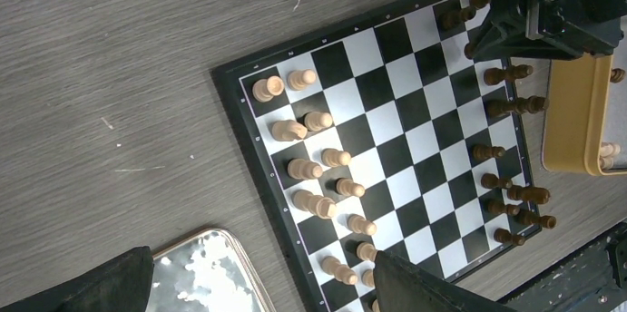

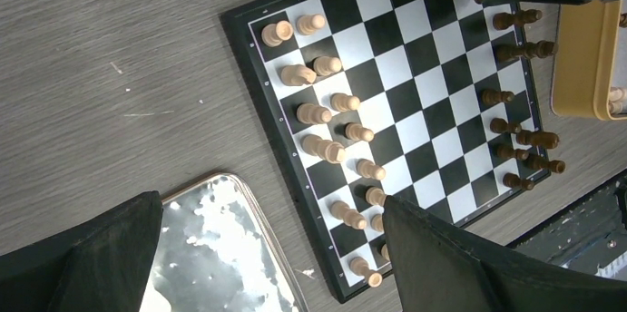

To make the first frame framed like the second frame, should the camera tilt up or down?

down

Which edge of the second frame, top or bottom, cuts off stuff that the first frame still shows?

top

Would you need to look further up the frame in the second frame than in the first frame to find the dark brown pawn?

yes

